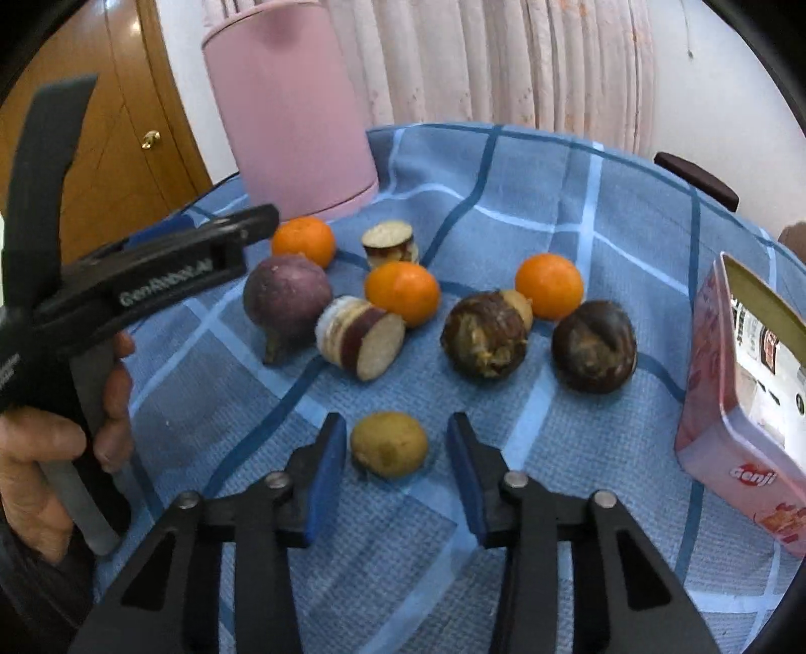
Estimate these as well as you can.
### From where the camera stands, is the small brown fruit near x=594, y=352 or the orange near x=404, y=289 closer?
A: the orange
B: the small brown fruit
B

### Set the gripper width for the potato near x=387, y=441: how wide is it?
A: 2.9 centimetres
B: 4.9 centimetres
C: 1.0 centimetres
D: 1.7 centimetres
A

